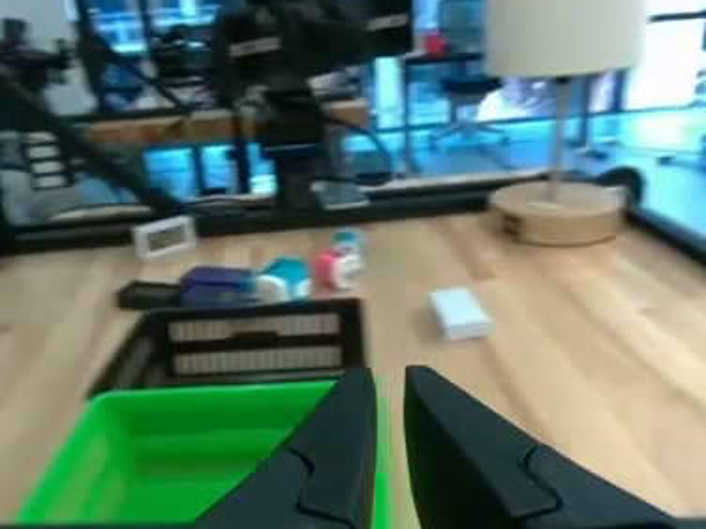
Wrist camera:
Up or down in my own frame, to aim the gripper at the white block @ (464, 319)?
Down

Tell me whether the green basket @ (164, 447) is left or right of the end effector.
Left

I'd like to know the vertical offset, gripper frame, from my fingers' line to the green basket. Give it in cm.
Down: 13.8 centimeters

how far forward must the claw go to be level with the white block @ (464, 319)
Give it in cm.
Approx. 33.9 centimeters

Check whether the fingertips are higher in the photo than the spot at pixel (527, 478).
Yes

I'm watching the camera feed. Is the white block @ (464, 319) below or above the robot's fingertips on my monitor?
Above

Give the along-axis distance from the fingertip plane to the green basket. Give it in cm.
Approx. 18.7 centimeters

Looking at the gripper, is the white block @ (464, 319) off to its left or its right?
Right

